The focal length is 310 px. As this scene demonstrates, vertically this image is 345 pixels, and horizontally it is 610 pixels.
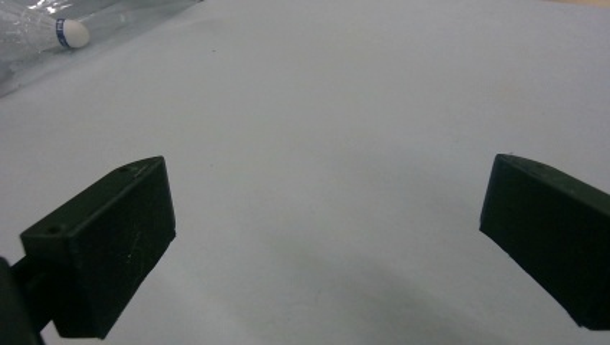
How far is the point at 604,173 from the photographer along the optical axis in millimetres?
159

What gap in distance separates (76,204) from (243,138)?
147 millimetres

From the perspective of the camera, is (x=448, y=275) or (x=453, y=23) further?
(x=453, y=23)

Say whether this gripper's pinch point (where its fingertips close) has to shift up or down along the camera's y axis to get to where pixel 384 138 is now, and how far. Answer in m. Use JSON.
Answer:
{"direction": "up", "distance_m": 0.027}

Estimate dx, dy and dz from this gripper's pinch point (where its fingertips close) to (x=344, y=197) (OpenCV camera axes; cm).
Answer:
(1.3, 0.7, 5.5)

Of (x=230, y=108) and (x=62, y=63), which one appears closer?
(x=230, y=108)

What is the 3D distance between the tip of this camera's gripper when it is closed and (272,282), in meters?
0.058

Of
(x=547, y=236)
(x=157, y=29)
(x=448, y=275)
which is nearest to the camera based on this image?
(x=547, y=236)

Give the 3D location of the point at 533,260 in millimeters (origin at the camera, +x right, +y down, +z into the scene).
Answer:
(55, 22, 75)

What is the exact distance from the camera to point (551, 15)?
0.878 ft

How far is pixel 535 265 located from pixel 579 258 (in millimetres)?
11

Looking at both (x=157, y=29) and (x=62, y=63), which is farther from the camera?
(x=157, y=29)

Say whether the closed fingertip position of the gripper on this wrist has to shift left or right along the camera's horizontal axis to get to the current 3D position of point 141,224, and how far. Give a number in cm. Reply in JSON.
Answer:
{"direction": "left", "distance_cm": 4.8}

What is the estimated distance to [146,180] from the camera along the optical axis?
0.076m

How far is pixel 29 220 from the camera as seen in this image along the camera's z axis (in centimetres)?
18.1

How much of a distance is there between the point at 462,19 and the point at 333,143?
0.631ft

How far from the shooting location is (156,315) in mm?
138

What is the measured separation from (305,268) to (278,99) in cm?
13.3

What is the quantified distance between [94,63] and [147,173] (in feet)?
0.974

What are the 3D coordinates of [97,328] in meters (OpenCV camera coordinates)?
(-0.040, 0.030, 0.059)

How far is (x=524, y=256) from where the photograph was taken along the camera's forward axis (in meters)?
0.077

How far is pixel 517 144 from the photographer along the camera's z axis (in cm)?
17.8

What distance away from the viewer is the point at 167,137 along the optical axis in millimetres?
218

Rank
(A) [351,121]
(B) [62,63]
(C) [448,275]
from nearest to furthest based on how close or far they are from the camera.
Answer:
(C) [448,275], (A) [351,121], (B) [62,63]

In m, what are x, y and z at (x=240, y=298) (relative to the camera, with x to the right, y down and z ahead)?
(-0.028, 0.056, 0.139)

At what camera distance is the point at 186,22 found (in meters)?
0.343

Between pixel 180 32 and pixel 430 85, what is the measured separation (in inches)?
10.16
